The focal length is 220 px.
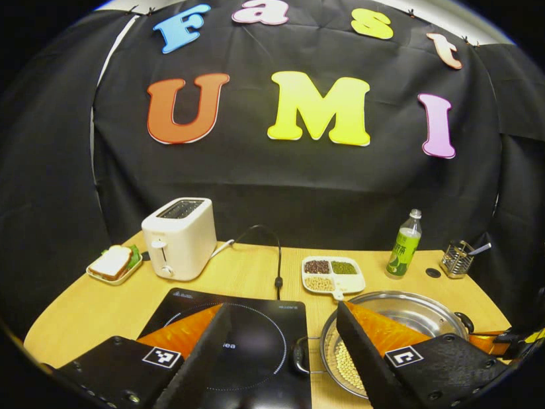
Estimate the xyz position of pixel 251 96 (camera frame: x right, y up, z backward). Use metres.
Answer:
(-0.071, 0.385, -0.587)

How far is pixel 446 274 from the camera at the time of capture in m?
0.421

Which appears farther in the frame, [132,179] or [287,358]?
[132,179]

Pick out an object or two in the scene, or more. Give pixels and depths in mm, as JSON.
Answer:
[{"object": "black induction cooktop", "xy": [247, 345], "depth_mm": 226}, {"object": "white toaster", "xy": [179, 237], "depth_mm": 390}, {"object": "small tray", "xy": [113, 265], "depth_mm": 380}]

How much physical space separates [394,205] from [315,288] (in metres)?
0.462

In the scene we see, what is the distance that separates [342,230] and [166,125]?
2.436 feet

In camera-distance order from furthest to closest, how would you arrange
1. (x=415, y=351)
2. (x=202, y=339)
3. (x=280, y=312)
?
(x=280, y=312) > (x=202, y=339) > (x=415, y=351)

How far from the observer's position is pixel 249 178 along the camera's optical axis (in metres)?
0.663

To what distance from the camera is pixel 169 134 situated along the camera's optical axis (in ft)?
2.045

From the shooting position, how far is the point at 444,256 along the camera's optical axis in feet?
1.480

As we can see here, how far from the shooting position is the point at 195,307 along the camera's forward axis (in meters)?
0.303

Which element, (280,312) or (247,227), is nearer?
(280,312)

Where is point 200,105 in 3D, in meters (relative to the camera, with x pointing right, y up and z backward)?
(-0.239, 0.369, -0.597)

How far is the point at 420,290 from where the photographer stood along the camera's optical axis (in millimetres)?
377

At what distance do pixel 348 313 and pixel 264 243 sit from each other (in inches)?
22.32

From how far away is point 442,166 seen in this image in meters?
0.581

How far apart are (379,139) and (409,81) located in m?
0.306

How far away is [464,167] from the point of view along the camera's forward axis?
55.7cm
